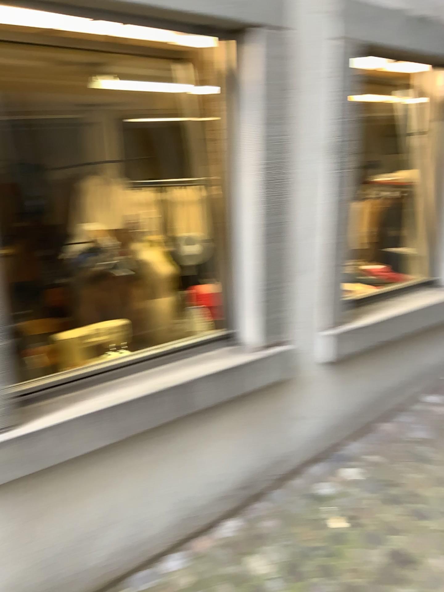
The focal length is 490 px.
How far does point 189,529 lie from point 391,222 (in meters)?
2.03

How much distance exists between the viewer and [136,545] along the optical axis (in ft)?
5.94

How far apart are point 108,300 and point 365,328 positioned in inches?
76.7

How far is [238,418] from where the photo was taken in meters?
2.03

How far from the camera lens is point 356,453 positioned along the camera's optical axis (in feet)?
7.51

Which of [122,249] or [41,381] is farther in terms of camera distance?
[122,249]

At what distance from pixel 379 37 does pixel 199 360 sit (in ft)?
5.22

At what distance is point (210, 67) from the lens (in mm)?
1764

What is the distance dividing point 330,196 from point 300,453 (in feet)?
3.89

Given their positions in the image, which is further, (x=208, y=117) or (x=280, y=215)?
(x=280, y=215)

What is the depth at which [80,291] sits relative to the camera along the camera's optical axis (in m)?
3.62

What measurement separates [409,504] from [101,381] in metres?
1.31

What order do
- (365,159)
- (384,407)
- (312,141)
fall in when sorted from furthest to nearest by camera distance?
(365,159) > (384,407) > (312,141)

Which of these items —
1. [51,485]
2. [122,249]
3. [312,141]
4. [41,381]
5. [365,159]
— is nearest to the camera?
[51,485]

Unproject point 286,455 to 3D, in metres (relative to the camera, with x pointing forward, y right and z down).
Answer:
(2.26, 0.30, 0.76)

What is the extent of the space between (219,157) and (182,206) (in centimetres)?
33

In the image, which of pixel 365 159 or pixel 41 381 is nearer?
pixel 41 381

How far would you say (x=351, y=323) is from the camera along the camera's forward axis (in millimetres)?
2375

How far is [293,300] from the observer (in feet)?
6.94

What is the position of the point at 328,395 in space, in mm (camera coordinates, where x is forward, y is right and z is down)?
(2408, 523, 517)

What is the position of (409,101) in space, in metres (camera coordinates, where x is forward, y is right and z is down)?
(2.73, 1.04, -1.04)

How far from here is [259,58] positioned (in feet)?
5.72

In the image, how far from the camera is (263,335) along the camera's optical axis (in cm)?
205
